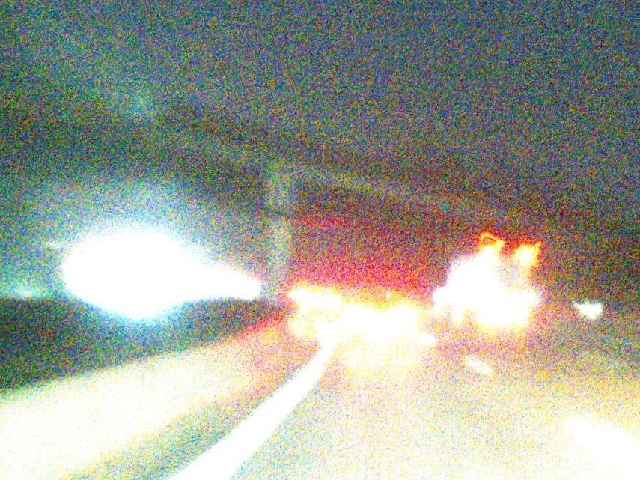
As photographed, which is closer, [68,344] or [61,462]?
[61,462]

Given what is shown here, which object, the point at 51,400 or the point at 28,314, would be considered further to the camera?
the point at 28,314

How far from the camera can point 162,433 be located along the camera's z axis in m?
14.4

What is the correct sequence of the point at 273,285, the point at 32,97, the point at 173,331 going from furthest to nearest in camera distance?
the point at 273,285
the point at 32,97
the point at 173,331

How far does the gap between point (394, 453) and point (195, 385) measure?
19.7 feet

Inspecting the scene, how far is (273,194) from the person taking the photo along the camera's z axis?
5595cm

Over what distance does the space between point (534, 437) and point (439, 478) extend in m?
3.77

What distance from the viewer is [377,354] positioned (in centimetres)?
3514

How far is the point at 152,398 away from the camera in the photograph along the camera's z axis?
47.8ft

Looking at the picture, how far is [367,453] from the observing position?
486 inches

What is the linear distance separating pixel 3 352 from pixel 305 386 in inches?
459

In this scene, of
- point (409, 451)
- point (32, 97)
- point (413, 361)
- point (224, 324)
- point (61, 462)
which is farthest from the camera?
point (32, 97)

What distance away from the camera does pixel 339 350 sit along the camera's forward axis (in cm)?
3532

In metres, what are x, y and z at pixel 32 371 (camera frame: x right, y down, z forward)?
(-2.63, 1.15, 11.35)

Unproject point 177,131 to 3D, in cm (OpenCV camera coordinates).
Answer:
(-556, -402, 4838)

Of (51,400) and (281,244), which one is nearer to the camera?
(51,400)

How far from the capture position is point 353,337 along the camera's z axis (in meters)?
35.4

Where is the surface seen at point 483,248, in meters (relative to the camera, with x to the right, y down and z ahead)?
(9.04, 0.46, 66.39)

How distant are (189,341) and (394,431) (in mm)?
5436

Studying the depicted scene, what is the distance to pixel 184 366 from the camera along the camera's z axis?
55.0 feet

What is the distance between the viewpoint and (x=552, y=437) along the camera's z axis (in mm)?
13955

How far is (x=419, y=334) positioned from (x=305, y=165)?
2238cm

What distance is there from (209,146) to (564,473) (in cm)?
4039
